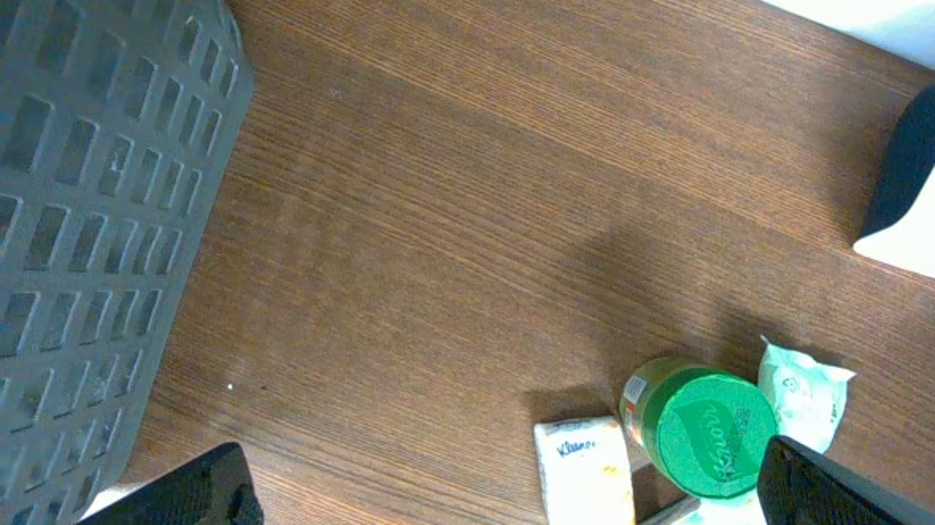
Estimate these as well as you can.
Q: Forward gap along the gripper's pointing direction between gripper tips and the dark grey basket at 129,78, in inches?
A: It's 7 in.
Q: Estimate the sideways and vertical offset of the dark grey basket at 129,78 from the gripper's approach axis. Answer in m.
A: Go 0.17 m left and 0.06 m up.
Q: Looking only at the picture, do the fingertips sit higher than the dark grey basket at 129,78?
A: No.
